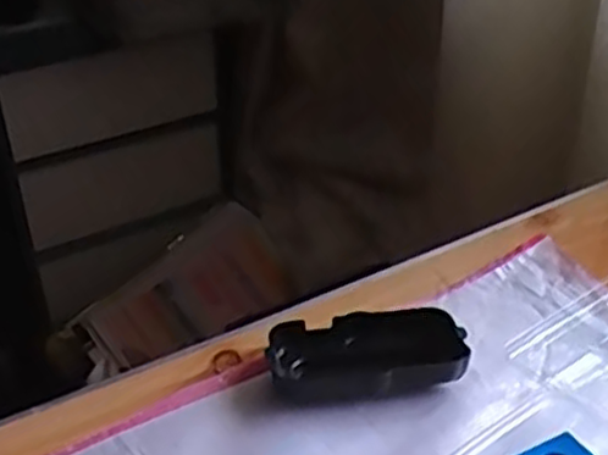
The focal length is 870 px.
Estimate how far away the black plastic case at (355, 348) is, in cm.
48.9
